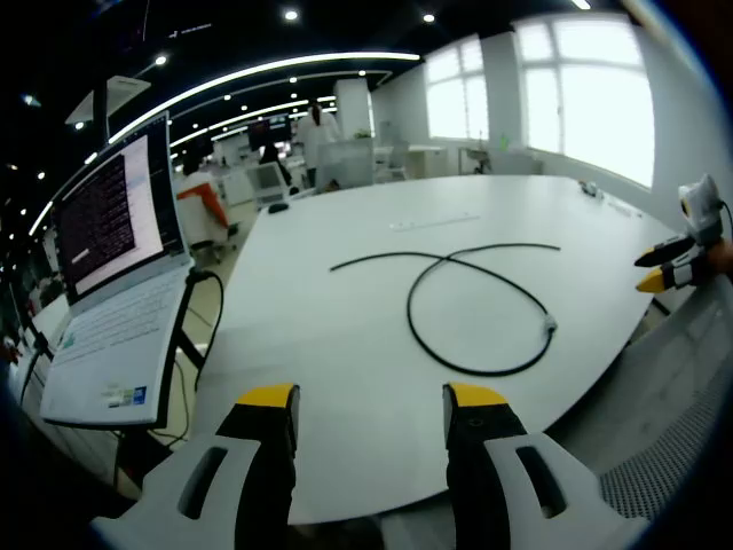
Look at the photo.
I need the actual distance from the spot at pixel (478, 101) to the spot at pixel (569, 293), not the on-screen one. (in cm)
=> 352
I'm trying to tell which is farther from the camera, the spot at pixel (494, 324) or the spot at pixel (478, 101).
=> spot at pixel (478, 101)
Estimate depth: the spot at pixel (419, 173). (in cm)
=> 323
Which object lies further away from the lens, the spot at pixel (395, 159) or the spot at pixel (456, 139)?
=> spot at pixel (456, 139)
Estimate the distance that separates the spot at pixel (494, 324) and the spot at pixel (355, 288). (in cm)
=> 25
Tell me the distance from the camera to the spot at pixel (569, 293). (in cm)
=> 36
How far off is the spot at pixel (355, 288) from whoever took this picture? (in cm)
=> 45
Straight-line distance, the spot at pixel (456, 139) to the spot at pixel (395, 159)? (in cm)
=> 142
